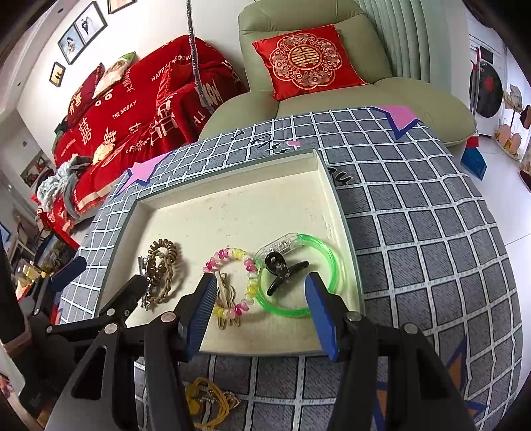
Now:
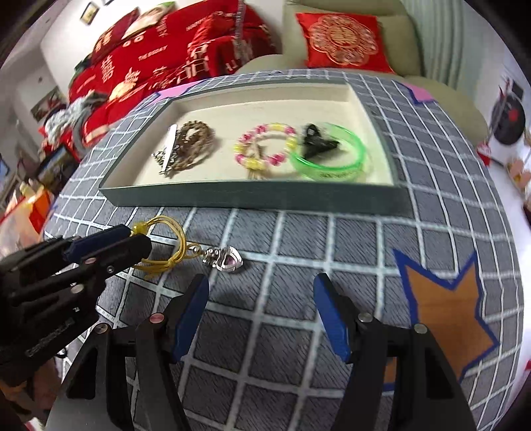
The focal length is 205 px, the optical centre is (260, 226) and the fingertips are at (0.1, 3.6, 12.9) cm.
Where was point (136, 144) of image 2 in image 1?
[117, 256]
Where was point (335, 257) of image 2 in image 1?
[304, 395]
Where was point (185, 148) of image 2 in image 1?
[157, 277]
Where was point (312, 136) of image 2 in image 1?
[275, 263]
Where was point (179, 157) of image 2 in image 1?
[155, 288]
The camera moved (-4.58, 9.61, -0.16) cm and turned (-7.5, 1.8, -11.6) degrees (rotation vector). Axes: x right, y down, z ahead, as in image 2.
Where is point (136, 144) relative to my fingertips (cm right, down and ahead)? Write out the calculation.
Same point in image 1: (117, 256)
Lens distortion: too large to triangulate
Estimated depth: about 22.5 cm
Right of the camera: about -16.9 cm
Down from the camera: about -11.2 cm
Offset = (right, down, depth) - fingertips = (-16.9, -11.2, 22.5) - (0.1, 3.6, 12.9) = (-17.0, -14.8, 9.6) cm
Between the fingers? no
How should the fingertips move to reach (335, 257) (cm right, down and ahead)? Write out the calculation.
Same point in image 1: (304, 395)
Lens distortion: too large to triangulate
Estimated depth: about 13.2 cm
Right of the camera: about 5.1 cm
Down from the camera: about 2.1 cm
Offset = (right, down, depth) - fingertips = (5.1, 2.1, 13.2) - (0.1, 3.6, 12.9) = (5.0, -1.5, 0.3) cm
Between the fingers? no
